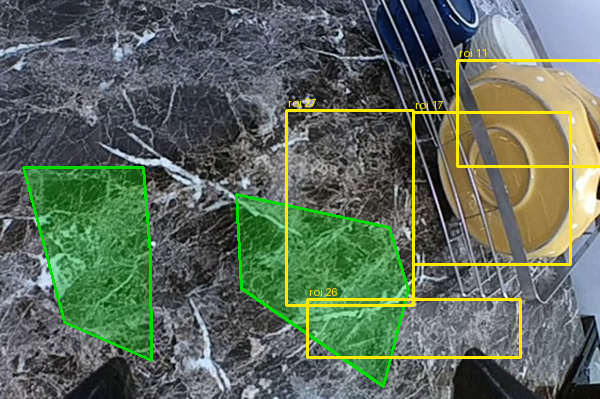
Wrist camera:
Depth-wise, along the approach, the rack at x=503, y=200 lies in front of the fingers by 8.9 inches.
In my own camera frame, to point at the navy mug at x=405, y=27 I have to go up.
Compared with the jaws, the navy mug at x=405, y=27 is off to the right.
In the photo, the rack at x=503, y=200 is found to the right of the gripper.
